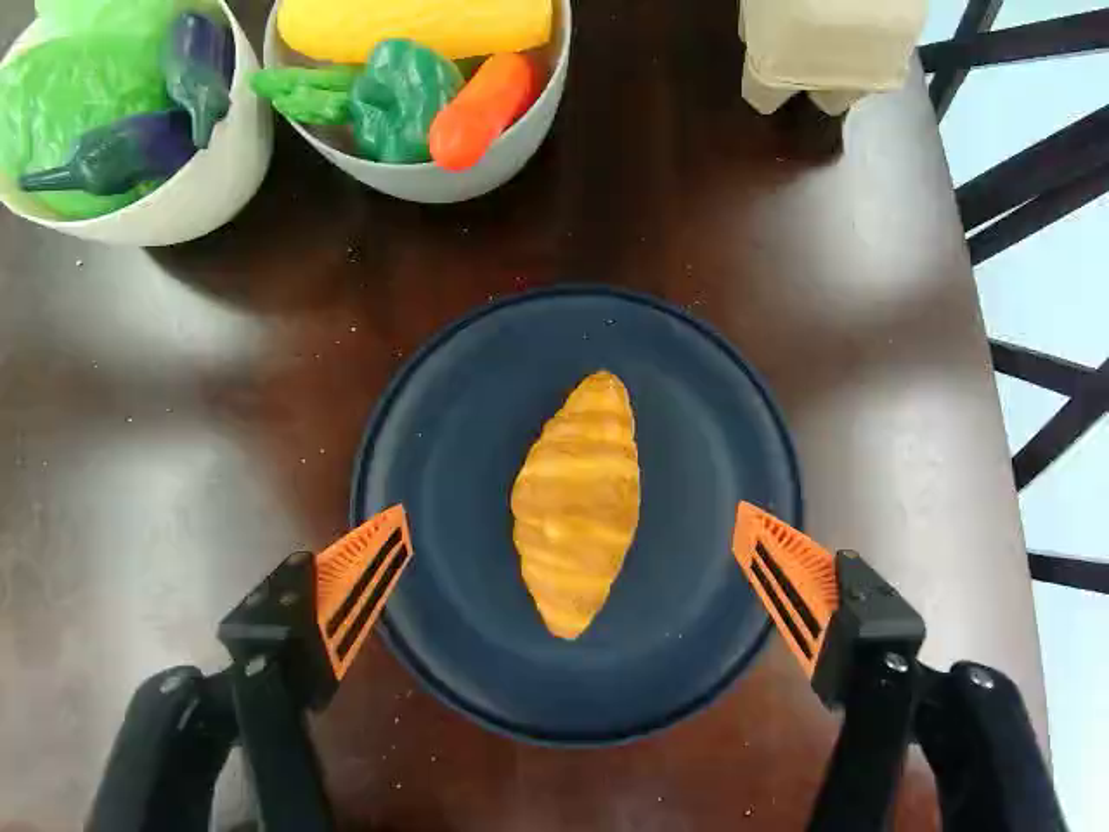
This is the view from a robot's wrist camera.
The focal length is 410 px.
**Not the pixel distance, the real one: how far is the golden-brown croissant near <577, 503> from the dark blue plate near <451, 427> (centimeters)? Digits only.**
9.5

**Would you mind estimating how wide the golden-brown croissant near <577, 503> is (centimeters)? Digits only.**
6.6

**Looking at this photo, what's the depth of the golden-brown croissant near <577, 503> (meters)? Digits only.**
0.204

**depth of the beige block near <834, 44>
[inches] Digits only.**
8.7

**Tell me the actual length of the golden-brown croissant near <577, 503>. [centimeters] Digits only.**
12.9

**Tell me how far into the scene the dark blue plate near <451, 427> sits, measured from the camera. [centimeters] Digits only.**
24.7

